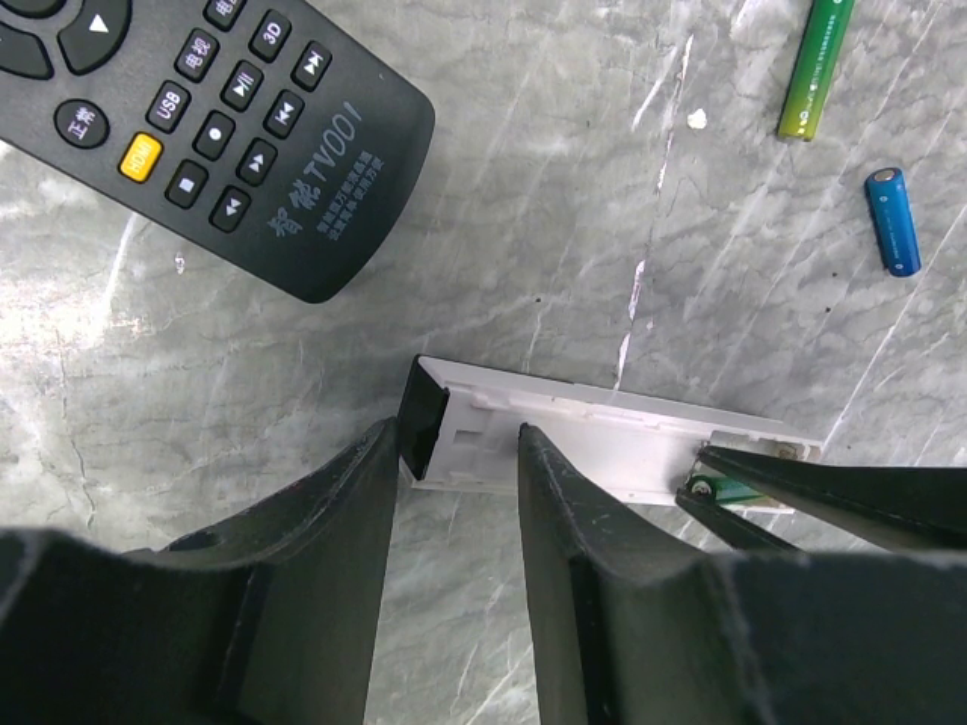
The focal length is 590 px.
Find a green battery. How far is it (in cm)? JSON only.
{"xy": [827, 23], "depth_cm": 16.7}
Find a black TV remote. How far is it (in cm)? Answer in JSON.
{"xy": [239, 121], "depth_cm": 10.3}
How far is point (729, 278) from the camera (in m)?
0.194
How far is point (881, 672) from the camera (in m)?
0.030
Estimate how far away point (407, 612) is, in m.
0.186
